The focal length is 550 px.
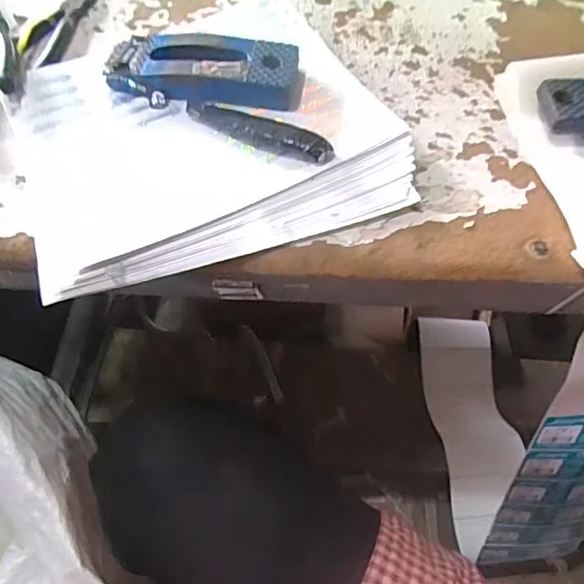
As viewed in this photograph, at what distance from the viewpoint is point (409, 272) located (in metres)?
0.345

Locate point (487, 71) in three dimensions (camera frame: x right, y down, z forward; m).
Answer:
(0.153, -0.172, 0.433)

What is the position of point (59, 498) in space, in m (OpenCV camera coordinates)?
(-0.163, 0.145, 0.387)

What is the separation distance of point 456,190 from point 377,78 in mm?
127

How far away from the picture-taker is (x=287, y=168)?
14.44 inches

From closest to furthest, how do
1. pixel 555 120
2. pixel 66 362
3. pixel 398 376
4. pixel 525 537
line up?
pixel 555 120
pixel 525 537
pixel 66 362
pixel 398 376

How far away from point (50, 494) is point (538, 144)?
419mm

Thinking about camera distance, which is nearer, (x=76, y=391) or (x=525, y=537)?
(x=525, y=537)

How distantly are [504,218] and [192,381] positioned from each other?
682 millimetres

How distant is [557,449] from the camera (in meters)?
0.467

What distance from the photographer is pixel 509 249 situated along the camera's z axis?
1.135 ft

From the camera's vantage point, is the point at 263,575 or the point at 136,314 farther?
the point at 136,314

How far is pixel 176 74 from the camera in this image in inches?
15.47

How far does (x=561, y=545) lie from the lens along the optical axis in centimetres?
61.8

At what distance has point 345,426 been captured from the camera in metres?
0.879

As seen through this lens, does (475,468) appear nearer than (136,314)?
Yes

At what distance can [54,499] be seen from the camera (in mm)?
384

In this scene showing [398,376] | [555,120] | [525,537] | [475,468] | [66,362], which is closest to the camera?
[555,120]

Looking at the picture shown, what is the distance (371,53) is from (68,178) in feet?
0.843

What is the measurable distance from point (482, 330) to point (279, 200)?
651mm

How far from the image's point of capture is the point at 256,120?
385 millimetres

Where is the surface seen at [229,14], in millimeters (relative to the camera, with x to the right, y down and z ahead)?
(-53, -234, 467)

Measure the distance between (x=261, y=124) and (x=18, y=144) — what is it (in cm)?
17.6
